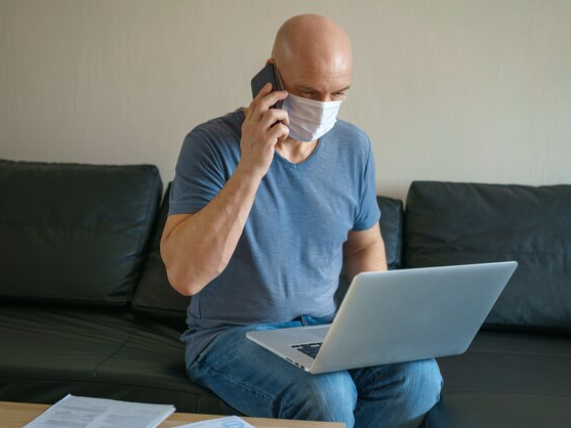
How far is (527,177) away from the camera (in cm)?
253

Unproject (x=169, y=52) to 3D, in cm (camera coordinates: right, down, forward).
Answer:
(-37, -51, 261)

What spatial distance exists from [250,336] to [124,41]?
1.33 meters

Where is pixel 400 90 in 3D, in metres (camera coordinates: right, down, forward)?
(0.36, -0.38, 2.54)

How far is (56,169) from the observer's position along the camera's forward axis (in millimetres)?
2435

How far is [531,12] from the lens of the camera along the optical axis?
2471 mm

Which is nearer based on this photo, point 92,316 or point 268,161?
point 268,161

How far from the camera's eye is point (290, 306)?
5.90 ft

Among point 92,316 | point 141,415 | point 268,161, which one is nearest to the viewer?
point 141,415

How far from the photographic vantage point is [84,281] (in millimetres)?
2305

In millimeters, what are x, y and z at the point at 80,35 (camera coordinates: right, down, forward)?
(-661, -577, 2648)

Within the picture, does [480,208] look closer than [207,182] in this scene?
No

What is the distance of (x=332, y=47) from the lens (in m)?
1.74

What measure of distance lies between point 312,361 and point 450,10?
1.39 metres

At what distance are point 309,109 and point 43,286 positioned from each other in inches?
39.9

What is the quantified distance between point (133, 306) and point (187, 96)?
2.37 feet

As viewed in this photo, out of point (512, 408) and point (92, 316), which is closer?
point (512, 408)

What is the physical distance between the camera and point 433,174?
2.56 meters

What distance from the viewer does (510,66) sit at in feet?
8.19

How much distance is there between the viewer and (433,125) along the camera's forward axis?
2547mm

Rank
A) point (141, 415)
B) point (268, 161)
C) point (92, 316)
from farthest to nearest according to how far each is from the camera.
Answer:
point (92, 316), point (268, 161), point (141, 415)

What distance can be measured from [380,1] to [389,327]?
1343 millimetres

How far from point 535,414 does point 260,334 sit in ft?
1.89
